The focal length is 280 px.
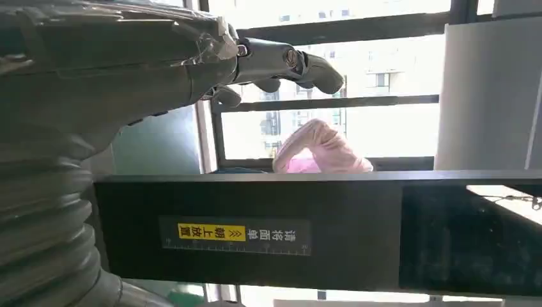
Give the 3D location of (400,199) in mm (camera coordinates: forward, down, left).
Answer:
(281, 43, -127)

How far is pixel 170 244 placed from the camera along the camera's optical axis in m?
0.351

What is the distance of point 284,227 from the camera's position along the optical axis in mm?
313

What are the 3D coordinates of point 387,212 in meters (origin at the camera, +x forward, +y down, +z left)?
(0.286, 0.057, -0.115)

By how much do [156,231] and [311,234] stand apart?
0.653ft

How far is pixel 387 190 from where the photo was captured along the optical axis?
0.283 m

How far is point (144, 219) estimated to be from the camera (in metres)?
0.355

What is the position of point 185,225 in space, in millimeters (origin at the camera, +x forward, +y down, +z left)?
(343, 85, 114)

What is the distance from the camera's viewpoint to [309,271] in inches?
12.30

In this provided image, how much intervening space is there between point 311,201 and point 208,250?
14.5 centimetres

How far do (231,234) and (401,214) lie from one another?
0.191m

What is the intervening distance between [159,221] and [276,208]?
0.156 m

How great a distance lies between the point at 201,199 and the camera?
1.094 feet

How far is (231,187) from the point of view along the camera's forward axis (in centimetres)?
32.3

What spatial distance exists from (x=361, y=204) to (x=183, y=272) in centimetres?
23.8

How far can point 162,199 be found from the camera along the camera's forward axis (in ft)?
1.136

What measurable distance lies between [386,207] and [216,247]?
0.664ft

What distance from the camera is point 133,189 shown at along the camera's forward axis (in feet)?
1.159
